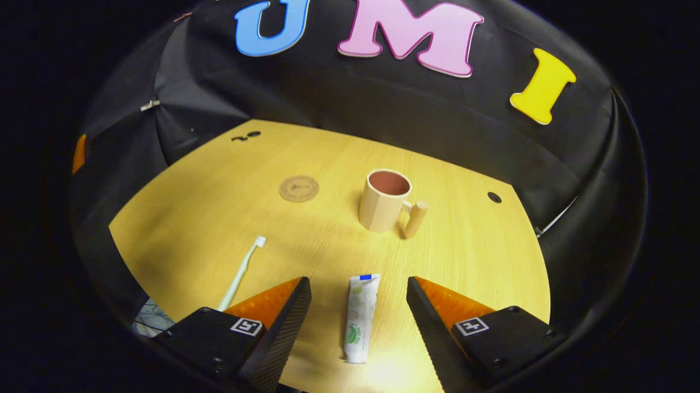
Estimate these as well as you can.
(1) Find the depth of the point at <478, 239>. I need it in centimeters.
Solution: Estimated at 34.2 cm.
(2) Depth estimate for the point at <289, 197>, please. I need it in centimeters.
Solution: 38.8 cm, roughly.
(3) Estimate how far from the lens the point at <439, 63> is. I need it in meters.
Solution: Estimated at 0.342 m.
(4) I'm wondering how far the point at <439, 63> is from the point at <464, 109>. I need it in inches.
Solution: That's roughly 6.5 in.
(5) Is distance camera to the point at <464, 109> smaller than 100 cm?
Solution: Yes
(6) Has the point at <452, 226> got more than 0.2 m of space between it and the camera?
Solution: Yes
